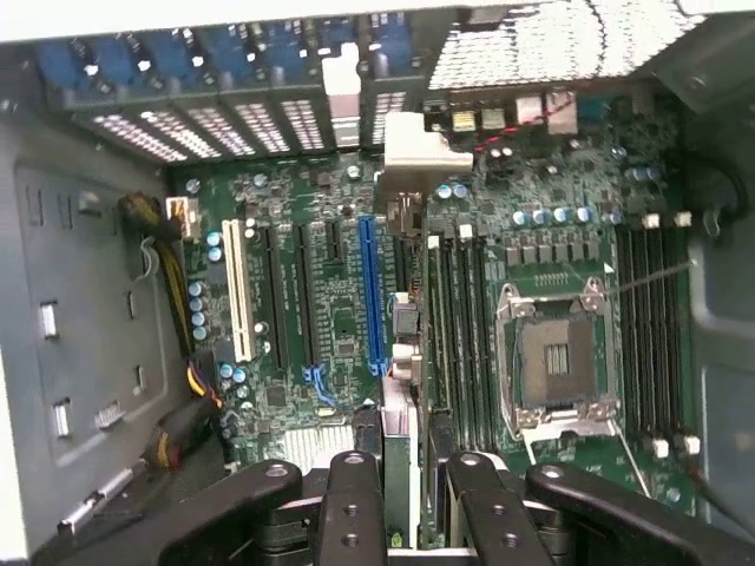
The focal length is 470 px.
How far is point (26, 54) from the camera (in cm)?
16.7
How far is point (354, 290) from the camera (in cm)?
29.3
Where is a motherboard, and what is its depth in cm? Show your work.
Pixel: (527, 318)
Opposite edges: (214, 359), (687, 300)
Size in the image = √((687 - 214)² + (359 - 300)²) = 477 px
Physical size ≈ 30.7 cm
Distance from the camera = focal length × physical size / size in the image = 470 × 30.7 / 477 = 30.2 cm
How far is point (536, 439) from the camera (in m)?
0.288
